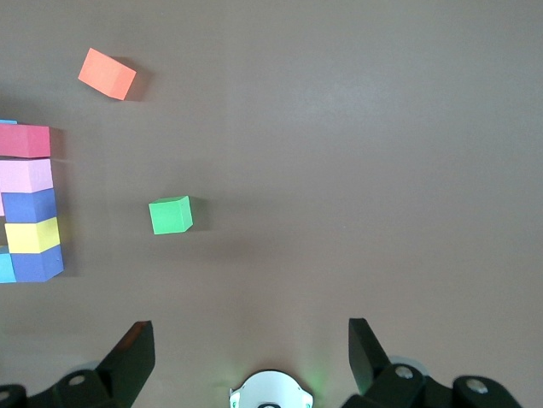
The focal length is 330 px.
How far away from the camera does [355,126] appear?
2.087 feet

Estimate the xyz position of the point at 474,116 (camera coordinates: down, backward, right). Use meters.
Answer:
(-0.167, -0.624, 0.388)

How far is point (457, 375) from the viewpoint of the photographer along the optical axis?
0.732 meters

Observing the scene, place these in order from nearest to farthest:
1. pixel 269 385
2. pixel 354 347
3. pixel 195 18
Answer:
pixel 354 347, pixel 195 18, pixel 269 385

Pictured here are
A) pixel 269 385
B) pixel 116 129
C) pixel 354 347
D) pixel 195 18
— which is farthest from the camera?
pixel 269 385

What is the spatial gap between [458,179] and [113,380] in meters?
0.692

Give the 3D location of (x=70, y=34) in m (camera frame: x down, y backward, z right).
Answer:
(-0.321, -0.624, -0.381)

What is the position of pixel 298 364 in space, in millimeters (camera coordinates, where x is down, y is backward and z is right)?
(363, -741, 61)

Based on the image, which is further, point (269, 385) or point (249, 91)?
point (269, 385)

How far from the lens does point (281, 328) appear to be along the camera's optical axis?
72.5cm

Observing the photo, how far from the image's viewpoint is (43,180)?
2.152ft

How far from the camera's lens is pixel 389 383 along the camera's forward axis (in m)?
0.099

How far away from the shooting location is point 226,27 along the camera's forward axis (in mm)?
611

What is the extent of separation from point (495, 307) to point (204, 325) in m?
0.631

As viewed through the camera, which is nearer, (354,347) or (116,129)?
(354,347)

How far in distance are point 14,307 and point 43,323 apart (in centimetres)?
7.3

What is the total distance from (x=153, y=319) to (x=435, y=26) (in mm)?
821

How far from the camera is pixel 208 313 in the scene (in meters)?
0.724

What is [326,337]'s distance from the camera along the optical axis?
0.725 meters

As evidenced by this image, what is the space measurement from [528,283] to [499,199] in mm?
197

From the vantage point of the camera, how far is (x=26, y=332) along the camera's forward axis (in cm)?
75.2

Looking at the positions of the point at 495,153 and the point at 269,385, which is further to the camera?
the point at 269,385

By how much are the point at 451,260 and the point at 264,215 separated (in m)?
0.400
